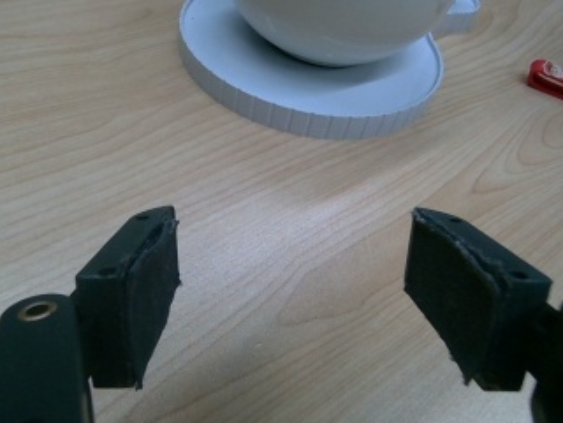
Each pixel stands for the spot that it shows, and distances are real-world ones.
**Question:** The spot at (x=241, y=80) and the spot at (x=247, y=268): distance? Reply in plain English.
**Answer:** Around 10.7 cm, point to point.

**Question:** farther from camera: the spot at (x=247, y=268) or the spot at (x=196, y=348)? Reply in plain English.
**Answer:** I'd go with the spot at (x=247, y=268).

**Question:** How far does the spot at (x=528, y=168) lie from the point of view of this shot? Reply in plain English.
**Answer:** Somewhere near 22.5 cm.

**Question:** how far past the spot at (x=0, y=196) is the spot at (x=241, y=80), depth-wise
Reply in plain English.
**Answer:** It's 5.3 cm deeper.

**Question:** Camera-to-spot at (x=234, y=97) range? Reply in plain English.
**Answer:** 20.3 cm, roughly.

